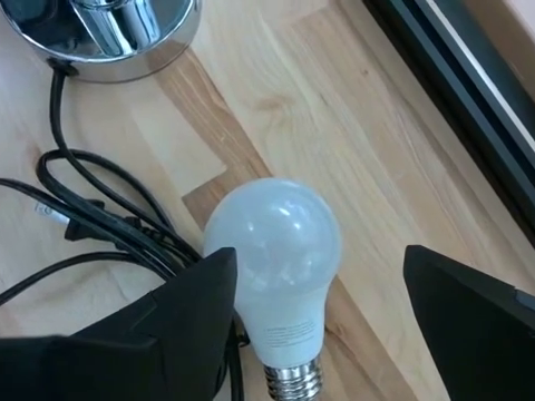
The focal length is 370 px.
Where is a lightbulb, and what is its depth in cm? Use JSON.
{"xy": [275, 255], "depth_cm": 13.4}
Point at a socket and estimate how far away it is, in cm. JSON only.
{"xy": [107, 32], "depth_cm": 17.5}
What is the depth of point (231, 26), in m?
0.20
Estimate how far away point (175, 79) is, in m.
0.19
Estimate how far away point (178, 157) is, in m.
0.19
